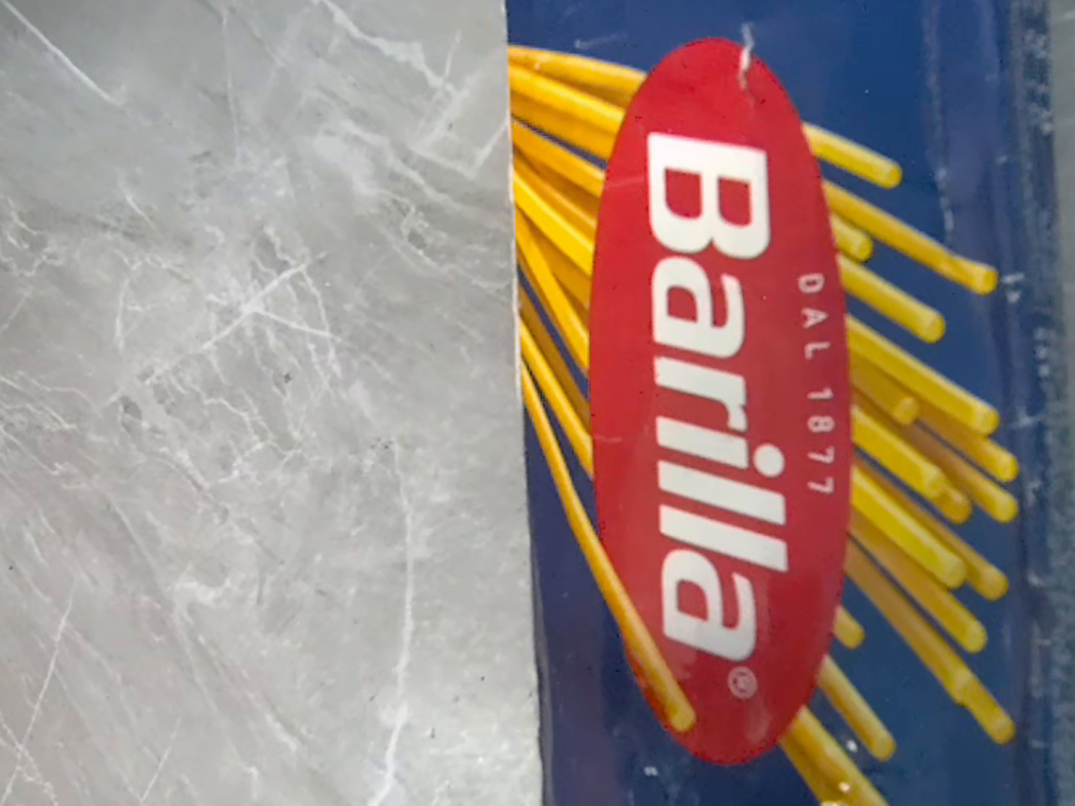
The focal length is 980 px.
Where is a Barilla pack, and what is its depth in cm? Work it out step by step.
Position in the image: (788, 319)
Edges: (532, 476), (1066, 448)
Size in pixels = sqrt((1066 - 532)**2 + (476 - 448)**2) = 535 px
True size ~ 6.7 cm
Distance = focal length * true size / size in pixels = 980 * 6.7 / 535 = 12.3 cm
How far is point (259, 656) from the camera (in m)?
0.205
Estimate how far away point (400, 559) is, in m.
0.190
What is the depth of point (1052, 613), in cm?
11.5
